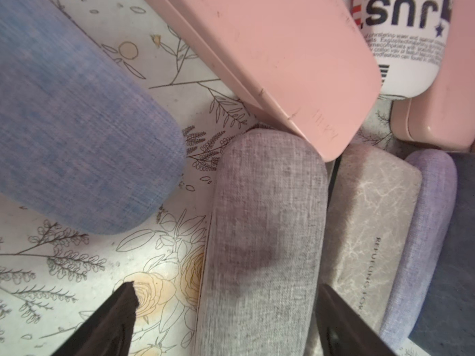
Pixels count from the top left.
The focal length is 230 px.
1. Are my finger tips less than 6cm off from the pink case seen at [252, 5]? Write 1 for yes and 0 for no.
0
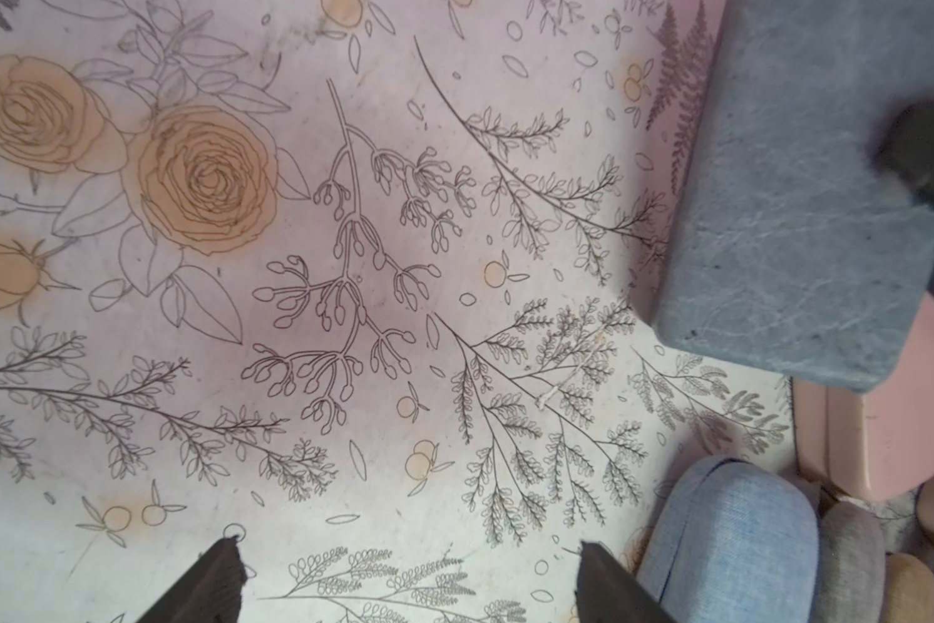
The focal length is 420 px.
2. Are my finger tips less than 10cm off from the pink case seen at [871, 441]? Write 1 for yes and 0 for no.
0
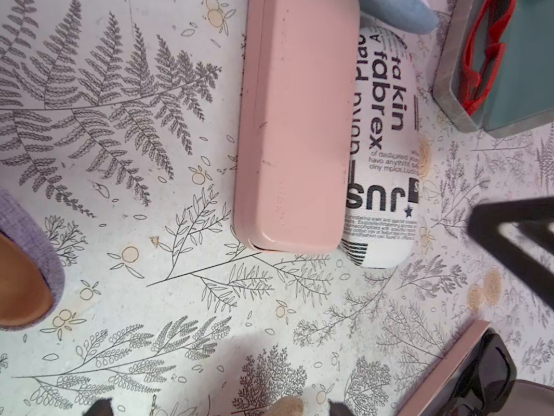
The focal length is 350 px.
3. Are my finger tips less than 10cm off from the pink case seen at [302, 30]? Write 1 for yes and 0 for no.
0
